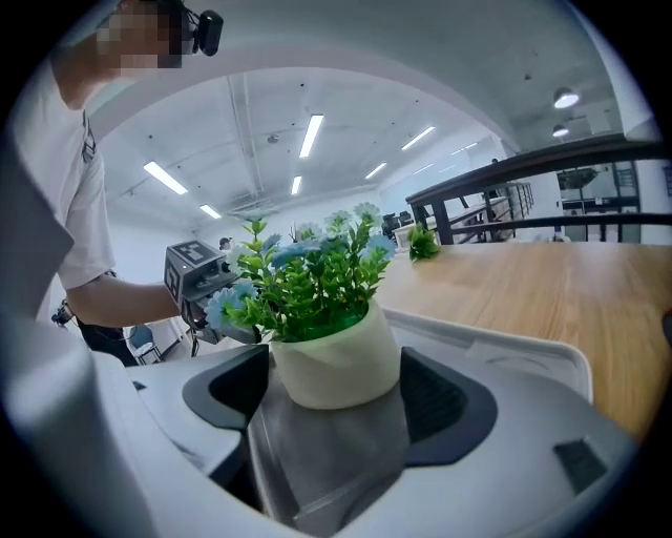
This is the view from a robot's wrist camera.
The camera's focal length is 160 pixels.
[request] How far is pixel (293, 140) from where the picture was taken?
1) 31.7 feet
2) 18.0 feet
3) 10.2 feet
[reply] 3
[request] what's the real distance pixel (202, 163) to pixel (293, 140)
1) 7.0 feet
2) 14.1 feet
[reply] 1
[request] What depth would a depth sensor at the camera report for pixel (202, 163)?
1) 7.8 feet
2) 26.1 feet
3) 47.7 feet
4) 14.2 feet
[reply] 1
